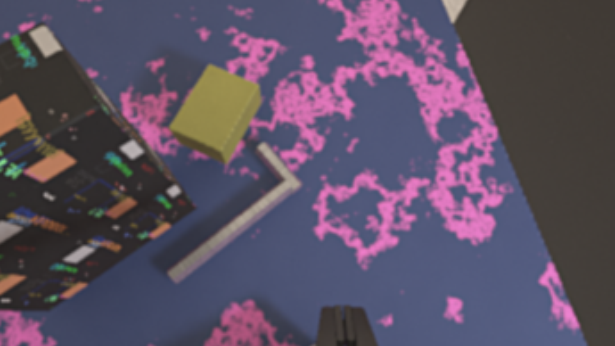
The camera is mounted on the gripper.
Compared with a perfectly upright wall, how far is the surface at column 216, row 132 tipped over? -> 89°
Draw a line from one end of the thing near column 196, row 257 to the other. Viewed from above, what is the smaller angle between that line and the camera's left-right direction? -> 40°
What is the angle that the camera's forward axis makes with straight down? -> 19°
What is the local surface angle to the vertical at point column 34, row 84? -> 90°
